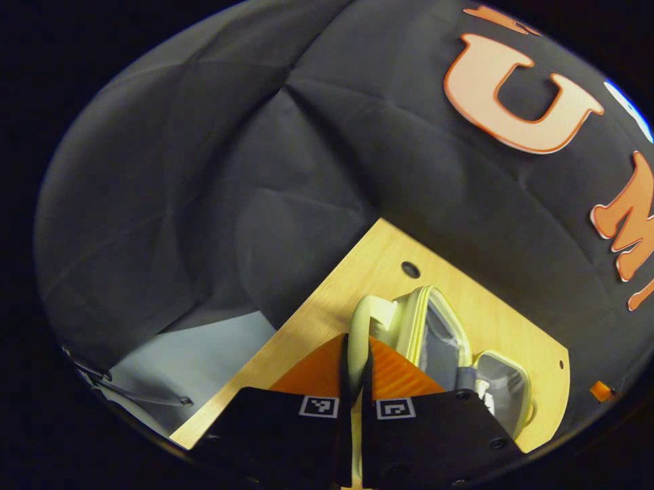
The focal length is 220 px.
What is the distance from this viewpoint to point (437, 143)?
14.85 inches

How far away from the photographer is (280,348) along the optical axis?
247mm

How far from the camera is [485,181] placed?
0.363 metres

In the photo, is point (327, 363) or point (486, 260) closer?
point (327, 363)

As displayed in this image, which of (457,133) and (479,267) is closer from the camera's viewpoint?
(457,133)

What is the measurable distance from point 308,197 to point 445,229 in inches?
14.81

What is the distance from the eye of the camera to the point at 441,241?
53.4cm

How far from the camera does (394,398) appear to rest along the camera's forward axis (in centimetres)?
6.3

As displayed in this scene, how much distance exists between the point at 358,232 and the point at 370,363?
53.2 centimetres

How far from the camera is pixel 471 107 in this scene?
0.271 metres

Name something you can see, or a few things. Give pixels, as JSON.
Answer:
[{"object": "lid", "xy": [430, 327]}, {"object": "pale floor", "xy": [195, 354]}]

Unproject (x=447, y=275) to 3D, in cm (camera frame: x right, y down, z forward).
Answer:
(31.2, 9.1, 49.7)

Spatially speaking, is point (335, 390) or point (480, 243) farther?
point (480, 243)

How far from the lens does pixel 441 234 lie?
52.0 cm

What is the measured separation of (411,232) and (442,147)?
0.934 ft

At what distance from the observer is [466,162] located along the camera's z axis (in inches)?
14.33

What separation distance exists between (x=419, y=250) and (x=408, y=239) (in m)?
0.046

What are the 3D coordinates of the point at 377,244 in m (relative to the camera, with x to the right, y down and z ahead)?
(0.115, -0.001, 0.487)
